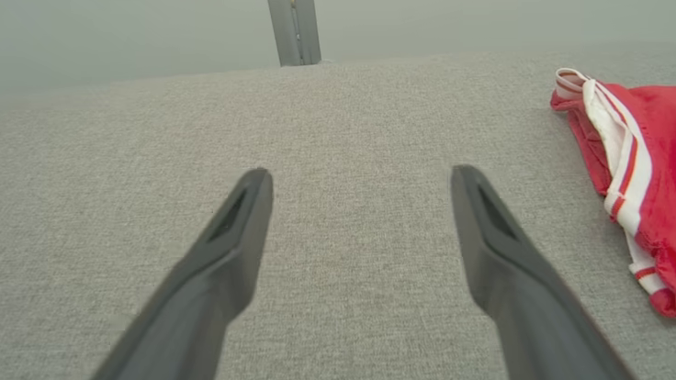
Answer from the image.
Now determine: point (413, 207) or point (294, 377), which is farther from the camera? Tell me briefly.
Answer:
Point (413, 207) sits farther back.
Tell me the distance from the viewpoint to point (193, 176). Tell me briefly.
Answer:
Close to 30.5 cm.
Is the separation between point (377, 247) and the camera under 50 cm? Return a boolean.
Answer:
true
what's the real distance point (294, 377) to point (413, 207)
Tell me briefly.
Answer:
Somewhere around 11.3 cm.
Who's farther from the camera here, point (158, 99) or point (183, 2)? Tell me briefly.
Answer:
My answer is point (183, 2).
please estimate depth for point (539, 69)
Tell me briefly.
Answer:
I'd estimate 40.2 cm.
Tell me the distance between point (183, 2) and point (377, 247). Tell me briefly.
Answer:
About 63.8 cm.
